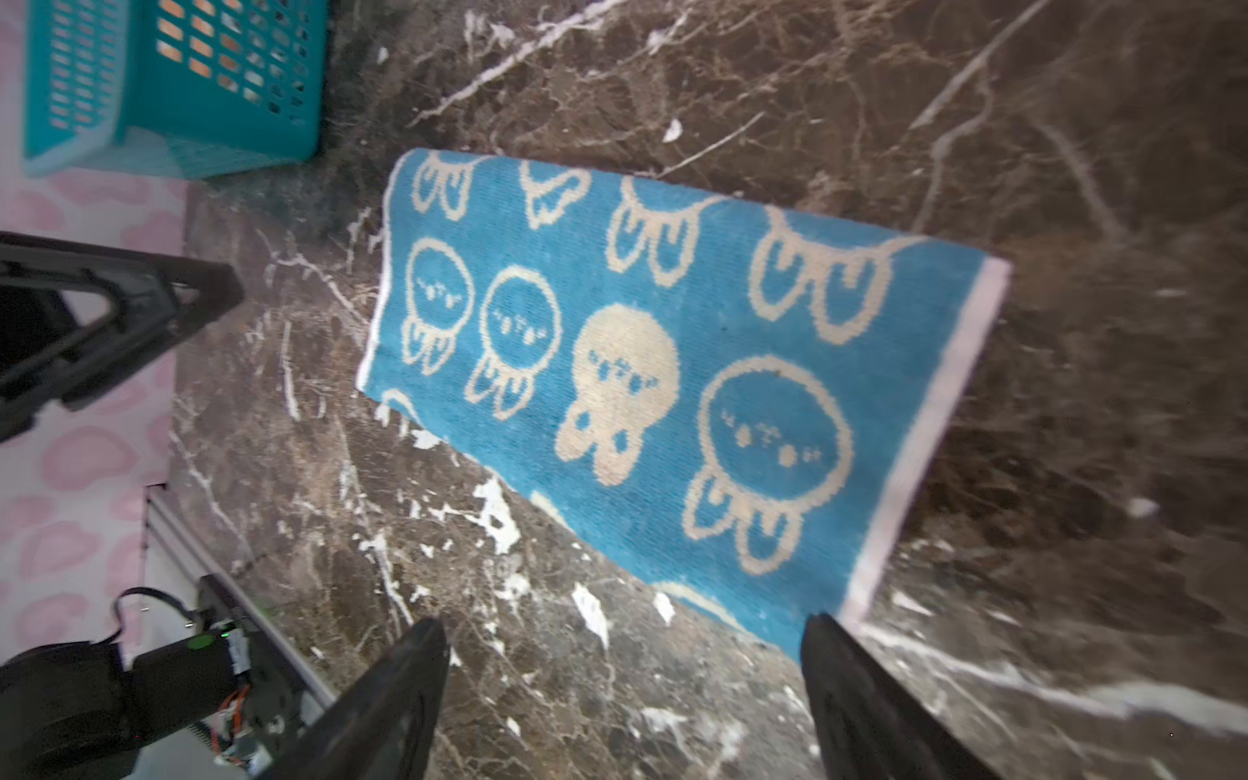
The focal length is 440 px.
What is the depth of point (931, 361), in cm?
12.5
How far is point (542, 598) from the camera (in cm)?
21.5
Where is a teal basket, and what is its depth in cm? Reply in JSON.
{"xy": [166, 88], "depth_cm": 23.8}
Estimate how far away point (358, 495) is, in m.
0.300
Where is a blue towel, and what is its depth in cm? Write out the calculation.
Position in the image: (699, 361)
Edge pixels: (570, 526), (715, 195)
Size in pixels = sqrt((715 - 570)^2 + (526 - 195)^2) = 361 px
Physical size ≈ 13.7 cm
Distance = focal length * physical size / size in pixels = 440 * 13.7 / 361 = 16.7 cm
